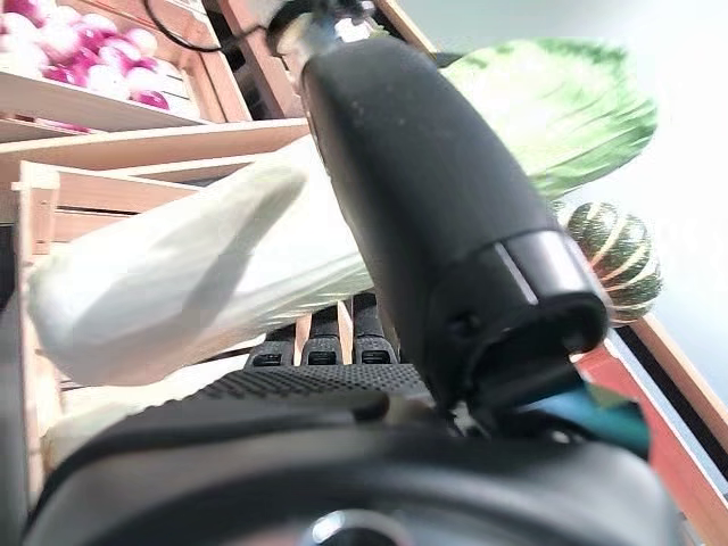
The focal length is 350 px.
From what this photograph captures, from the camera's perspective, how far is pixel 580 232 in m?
0.510

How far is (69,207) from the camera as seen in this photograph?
0.435 meters

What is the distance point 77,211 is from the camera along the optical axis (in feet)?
1.458

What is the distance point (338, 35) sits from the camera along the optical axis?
0.692ft

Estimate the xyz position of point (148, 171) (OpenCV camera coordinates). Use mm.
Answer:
(-309, -140, 512)

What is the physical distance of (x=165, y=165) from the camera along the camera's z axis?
20.71 inches

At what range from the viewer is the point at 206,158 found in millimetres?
572

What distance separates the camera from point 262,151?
611 mm

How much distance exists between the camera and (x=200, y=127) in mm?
545

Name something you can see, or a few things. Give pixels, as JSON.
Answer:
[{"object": "pale stem", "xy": [172, 272]}]
